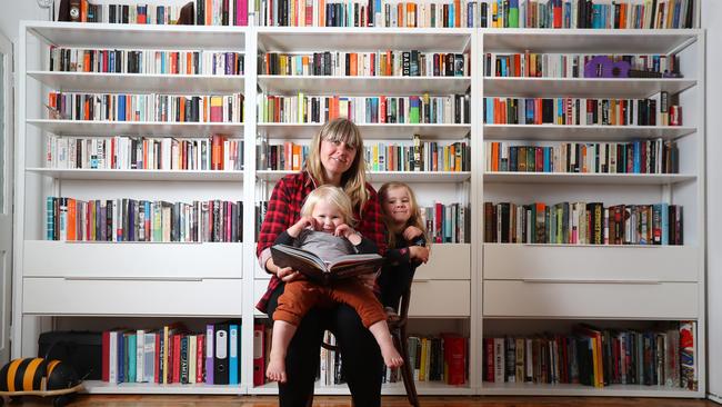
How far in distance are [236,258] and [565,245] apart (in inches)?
65.5

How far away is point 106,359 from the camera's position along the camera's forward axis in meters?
3.01

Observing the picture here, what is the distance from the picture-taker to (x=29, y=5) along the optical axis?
3.35m

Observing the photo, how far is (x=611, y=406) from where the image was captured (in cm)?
278

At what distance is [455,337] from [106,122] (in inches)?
83.6

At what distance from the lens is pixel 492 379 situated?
3096 millimetres

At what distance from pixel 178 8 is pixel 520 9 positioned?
1913mm

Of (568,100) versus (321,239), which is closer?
(321,239)

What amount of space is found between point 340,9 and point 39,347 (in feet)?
7.82

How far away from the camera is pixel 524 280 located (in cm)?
295

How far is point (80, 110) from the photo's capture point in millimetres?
3180

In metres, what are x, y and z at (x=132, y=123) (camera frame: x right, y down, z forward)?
(-1.17, -0.41, 3.00)

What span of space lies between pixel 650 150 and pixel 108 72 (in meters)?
2.92

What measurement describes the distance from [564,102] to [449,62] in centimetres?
67

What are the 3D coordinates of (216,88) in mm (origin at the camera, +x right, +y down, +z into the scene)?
(-813, -645, 3275)

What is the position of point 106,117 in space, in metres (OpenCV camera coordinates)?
(-1.39, -0.47, 3.19)

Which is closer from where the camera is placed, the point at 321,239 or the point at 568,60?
the point at 321,239

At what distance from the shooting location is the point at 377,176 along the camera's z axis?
10.4 ft

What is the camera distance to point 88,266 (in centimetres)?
290

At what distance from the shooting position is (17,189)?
2.93m

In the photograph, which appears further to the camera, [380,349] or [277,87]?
[277,87]
